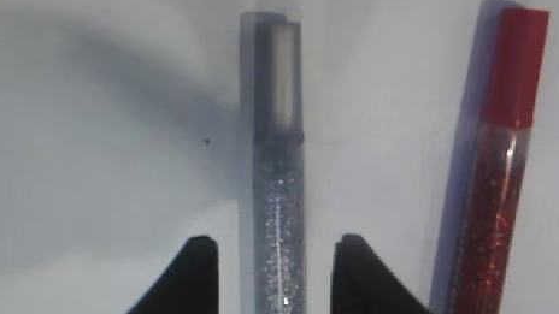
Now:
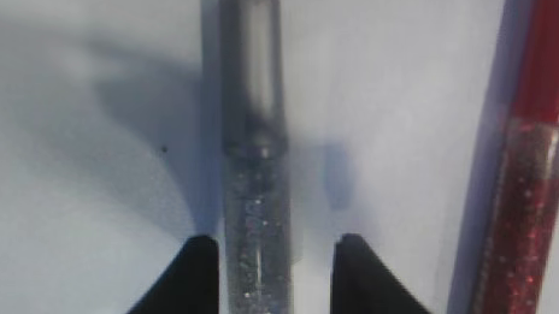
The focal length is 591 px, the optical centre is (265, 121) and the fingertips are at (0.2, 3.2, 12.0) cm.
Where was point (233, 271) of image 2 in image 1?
[259, 238]
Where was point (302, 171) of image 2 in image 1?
[315, 161]
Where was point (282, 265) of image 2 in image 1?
[298, 233]
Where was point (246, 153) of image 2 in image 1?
[272, 143]
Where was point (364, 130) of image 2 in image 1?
[363, 130]
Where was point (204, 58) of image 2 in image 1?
[241, 71]
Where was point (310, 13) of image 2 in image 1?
[323, 39]
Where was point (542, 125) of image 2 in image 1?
[504, 129]
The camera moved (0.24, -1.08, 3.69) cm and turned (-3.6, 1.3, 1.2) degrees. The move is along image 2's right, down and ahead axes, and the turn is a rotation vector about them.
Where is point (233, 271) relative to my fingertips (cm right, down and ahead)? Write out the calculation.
Same point in image 1: (259, 238)
Lens distortion: small
With the camera's turn undone = (259, 238) rotated by (3.6, -1.3, -1.2) degrees = (248, 200)
Parallax in y = 200 - 271 = -71 px
Pixels from centre = 200 - 121 = 79 px
Depth = (focal length · move down - pixels from centre · move ahead) / parallax = (591 · (-1.08) - 79 · 3.69) / (-71) = (-638.28 - 291.51) / (-71) = -929.79 / (-71) = 13.1 cm
Right of the camera = (x - centre x) · depth / focal length = (233 - 265) · 13.1 / 591 = -0.7 cm
Down from the camera = (y - centre y) · depth / focal length = (271 - 121) · 13.1 / 591 = 3.3 cm
Offset = (right, down, depth) - fingertips = (-0.7, 3.3, 13.1) - (0.2, 3.2, 12.0) = (-0.9, 0.1, 1.1) cm
Between the fingers? maybe
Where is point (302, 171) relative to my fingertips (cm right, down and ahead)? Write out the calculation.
Same point in image 1: (315, 161)
Lens distortion: small
With the camera's turn undone = (315, 161) rotated by (3.6, -1.3, -1.2) degrees = (302, 123)
Parallax in y = 123 - 171 = -48 px
Pixels from centre = 123 - 121 = 2 px
Depth = (focal length · move down - pixels from centre · move ahead) / parallax = (591 · (-1.08) - 2 · 3.69) / (-48) = (-638.28 - 7.38) / (-48) = -645.66 / (-48) = 13.5 cm
Right of the camera = (x - centre x) · depth / focal length = (302 - 265) · 13.5 / 591 = 0.8 cm
Down from the camera = (y - centre y) · depth / focal length = (171 - 121) · 13.5 / 591 = 1.1 cm
Offset = (right, down, depth) - fingertips = (0.8, 1.1, 13.5) - (0.2, 3.2, 12.0) = (0.6, -2.1, 1.5) cm
Between the fingers? no
